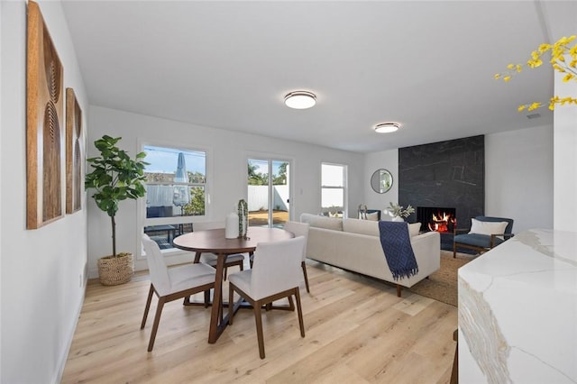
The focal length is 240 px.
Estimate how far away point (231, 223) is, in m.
2.396
